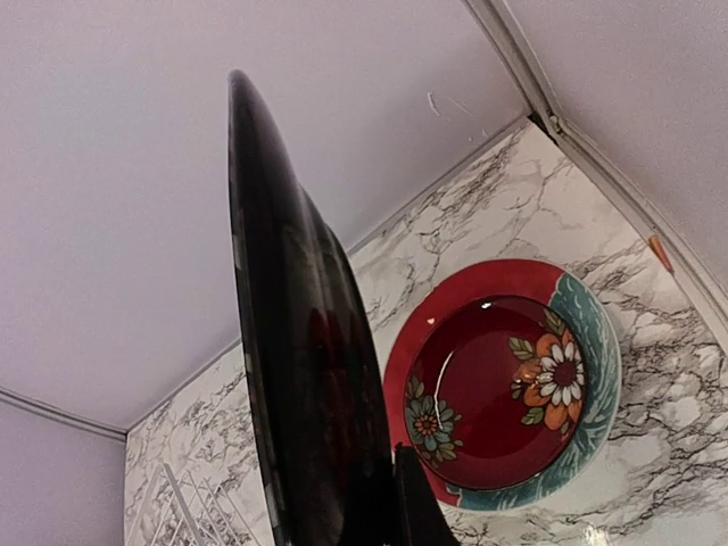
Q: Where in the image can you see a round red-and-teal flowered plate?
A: [501, 387]
